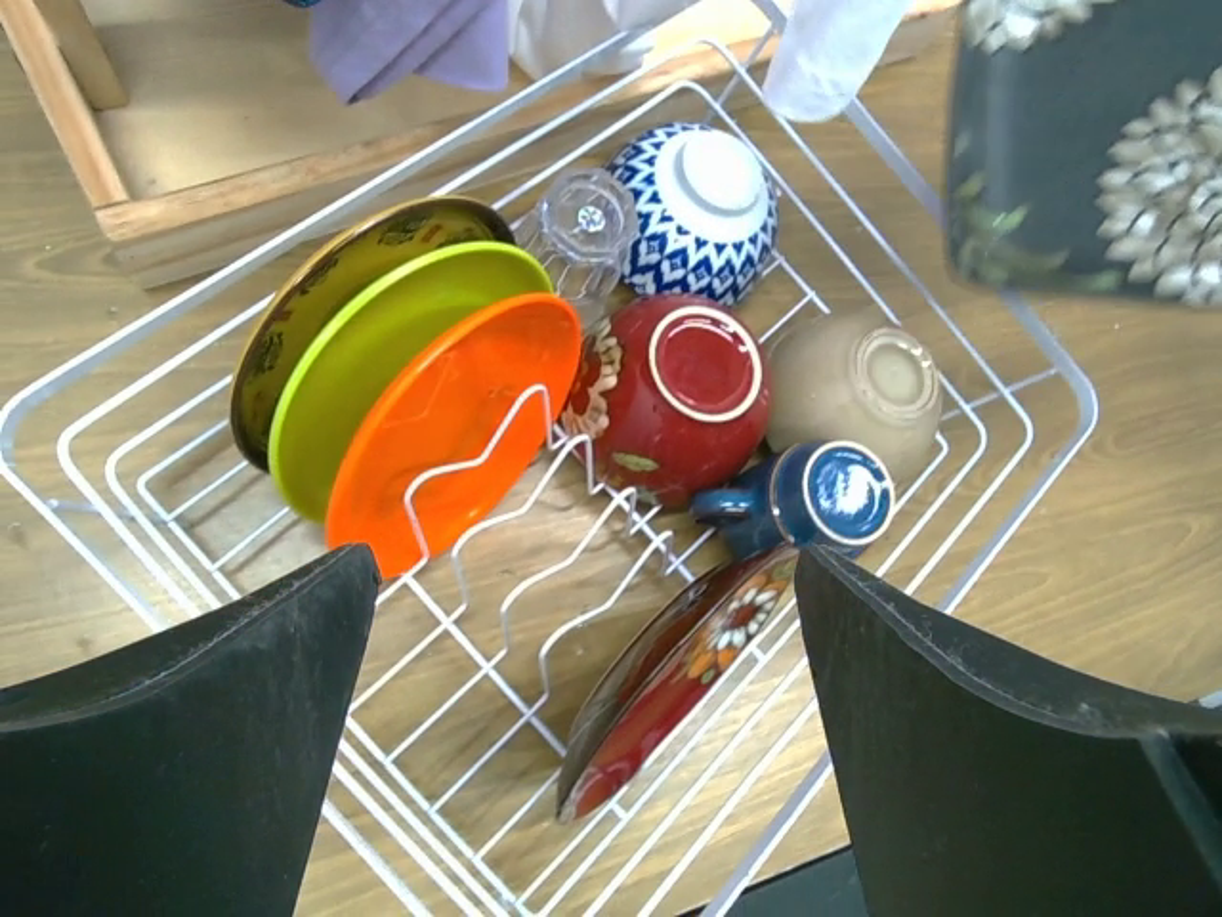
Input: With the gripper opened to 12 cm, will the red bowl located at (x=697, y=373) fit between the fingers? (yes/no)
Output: Yes.
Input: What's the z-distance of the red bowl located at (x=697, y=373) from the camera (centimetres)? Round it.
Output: 36 cm.
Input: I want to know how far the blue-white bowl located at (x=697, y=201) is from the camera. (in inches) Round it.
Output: 16 in.
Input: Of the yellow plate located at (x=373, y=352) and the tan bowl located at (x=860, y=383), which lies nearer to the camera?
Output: The yellow plate.
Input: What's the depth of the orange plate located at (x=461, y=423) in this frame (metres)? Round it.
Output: 0.32 m.
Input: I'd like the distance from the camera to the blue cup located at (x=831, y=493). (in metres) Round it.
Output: 0.35 m.
